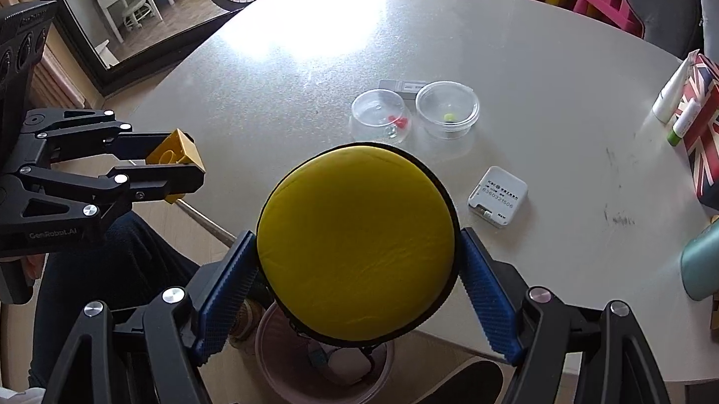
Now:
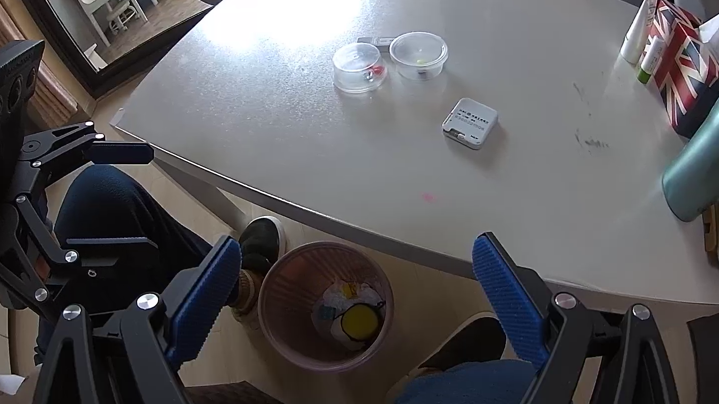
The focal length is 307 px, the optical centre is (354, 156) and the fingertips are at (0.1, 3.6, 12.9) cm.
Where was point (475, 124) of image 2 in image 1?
[503, 199]
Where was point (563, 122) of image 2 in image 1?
[591, 196]
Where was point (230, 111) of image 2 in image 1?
[236, 148]
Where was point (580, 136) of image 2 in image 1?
[608, 212]
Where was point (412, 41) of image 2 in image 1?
[440, 92]
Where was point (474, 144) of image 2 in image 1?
[501, 223]
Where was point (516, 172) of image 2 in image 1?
[540, 256]
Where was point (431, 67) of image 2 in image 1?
[460, 127]
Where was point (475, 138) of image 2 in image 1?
[502, 217]
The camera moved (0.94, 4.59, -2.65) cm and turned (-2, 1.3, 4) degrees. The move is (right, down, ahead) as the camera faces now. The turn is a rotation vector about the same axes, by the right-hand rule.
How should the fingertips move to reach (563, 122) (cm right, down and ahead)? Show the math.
Same point in image 1: (591, 196)
Lens distortion: too large to triangulate
Estimated depth ≈ 24.2 cm
Right of the camera ≈ 19.9 cm
Down from the camera ≈ -3.2 cm
Offset = (right, down, depth) - fingertips = (19.9, -3.2, 24.2) - (0.1, 3.6, 12.9) = (19.8, -6.8, 11.3) cm
Between the fingers? no
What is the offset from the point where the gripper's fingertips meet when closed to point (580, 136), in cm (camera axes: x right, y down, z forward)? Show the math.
Same point in image 1: (608, 212)
Lens distortion: too large to triangulate
Estimated depth ≈ 23.1 cm
Right of the camera ≈ 21.2 cm
Down from the camera ≈ -1.9 cm
Offset = (right, down, depth) - fingertips = (21.2, -1.9, 23.1) - (0.1, 3.6, 12.9) = (21.1, -5.5, 10.2) cm
Between the fingers? no
